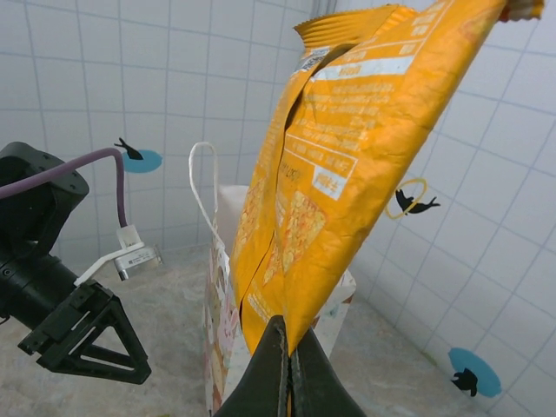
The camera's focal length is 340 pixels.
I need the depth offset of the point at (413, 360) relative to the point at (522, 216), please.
12 cm
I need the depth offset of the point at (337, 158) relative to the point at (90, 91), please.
-50 cm
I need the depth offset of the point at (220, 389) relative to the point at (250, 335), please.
24 cm
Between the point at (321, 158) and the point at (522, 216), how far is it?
53 cm
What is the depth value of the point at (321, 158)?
9 cm
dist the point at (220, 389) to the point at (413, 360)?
40 cm
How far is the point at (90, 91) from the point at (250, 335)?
62 cm
